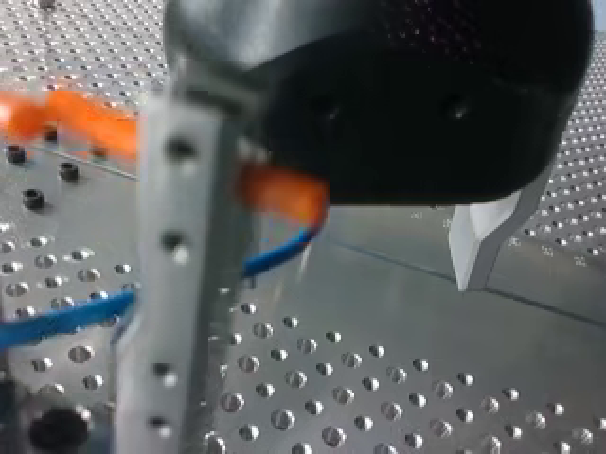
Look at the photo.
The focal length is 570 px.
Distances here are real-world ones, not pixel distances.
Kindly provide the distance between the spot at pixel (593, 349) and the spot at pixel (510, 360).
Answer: The 3D distance between the spot at pixel (593, 349) and the spot at pixel (510, 360) comes to 0.051 metres.
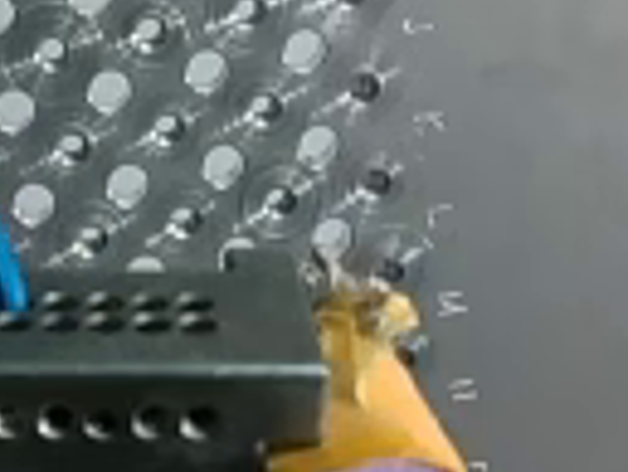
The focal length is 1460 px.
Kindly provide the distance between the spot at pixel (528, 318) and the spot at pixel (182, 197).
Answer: The 3D distance between the spot at pixel (528, 318) and the spot at pixel (182, 197) comes to 0.086 metres.
